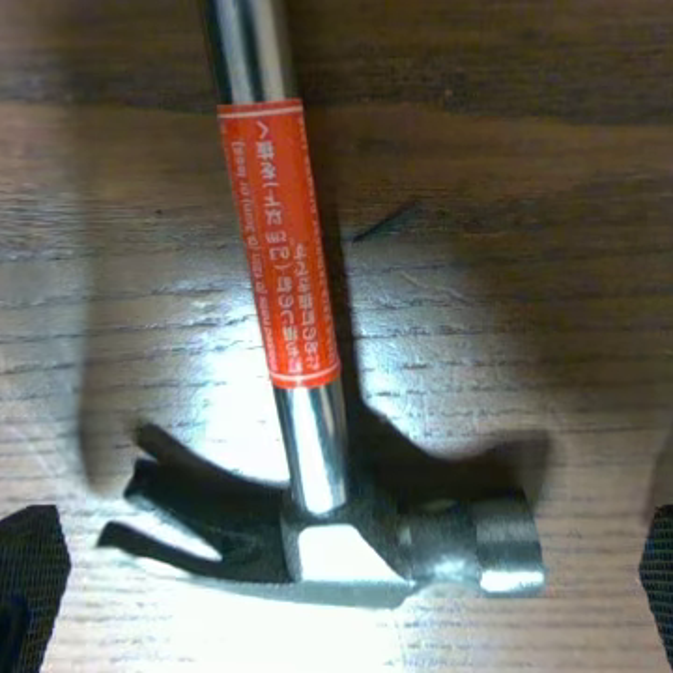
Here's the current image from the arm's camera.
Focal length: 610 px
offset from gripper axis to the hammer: Left 0.2 centimetres, then up 0.6 centimetres.
